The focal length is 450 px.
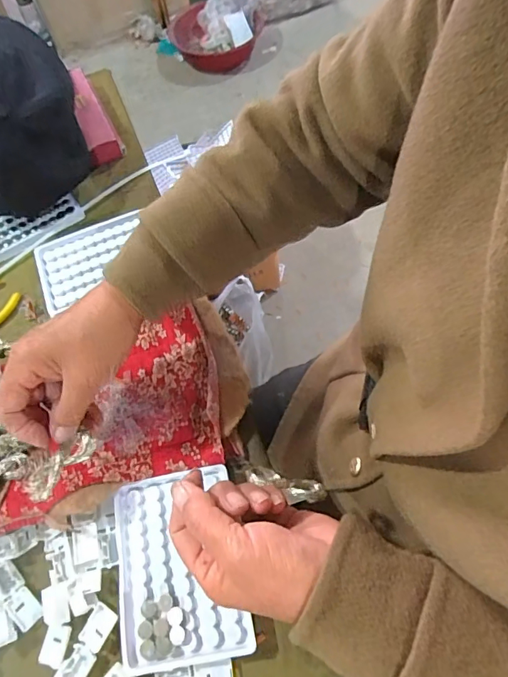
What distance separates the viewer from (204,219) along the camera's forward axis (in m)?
0.312

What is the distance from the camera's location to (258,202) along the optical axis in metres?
0.325

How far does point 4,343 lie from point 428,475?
1.307ft

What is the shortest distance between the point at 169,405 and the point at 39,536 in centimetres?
14.6

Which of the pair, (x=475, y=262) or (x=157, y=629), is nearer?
(x=475, y=262)

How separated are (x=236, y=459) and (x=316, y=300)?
896mm

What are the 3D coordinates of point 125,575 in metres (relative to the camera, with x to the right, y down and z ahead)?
(-0.098, 0.179, 0.331)

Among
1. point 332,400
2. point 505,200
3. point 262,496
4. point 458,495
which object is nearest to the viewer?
point 505,200

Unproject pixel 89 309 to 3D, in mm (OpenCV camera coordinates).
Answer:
(-115, -20, 304)

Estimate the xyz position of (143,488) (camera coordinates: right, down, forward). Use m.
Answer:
(-0.092, 0.123, 0.362)

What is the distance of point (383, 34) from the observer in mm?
255

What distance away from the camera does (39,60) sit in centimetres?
51.4

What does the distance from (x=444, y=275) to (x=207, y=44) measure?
6.181ft

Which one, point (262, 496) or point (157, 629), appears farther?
point (157, 629)

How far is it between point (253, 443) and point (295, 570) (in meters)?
0.160

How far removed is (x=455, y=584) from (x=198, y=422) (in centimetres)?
21.7

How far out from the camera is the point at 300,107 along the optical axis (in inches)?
12.42

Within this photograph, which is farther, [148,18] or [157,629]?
[148,18]

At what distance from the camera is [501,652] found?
0.214 m

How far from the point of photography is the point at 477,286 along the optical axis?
8.56 inches

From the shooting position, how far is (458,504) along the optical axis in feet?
0.792

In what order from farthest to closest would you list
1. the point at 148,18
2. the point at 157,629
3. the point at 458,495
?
the point at 148,18, the point at 157,629, the point at 458,495

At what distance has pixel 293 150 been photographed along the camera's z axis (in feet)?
1.065
